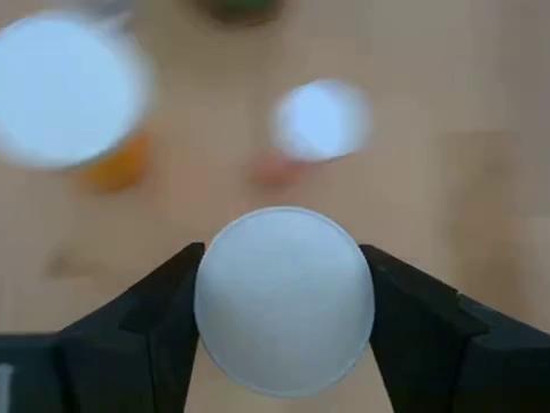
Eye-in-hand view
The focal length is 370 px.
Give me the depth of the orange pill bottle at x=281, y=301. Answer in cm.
approximately 8.4 cm
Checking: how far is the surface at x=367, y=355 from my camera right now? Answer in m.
approximately 0.177 m
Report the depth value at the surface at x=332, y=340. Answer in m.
approximately 0.084 m
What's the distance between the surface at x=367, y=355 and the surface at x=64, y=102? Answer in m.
approximately 0.162 m
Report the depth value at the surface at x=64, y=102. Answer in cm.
approximately 9.6 cm
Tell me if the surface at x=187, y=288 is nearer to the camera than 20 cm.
yes
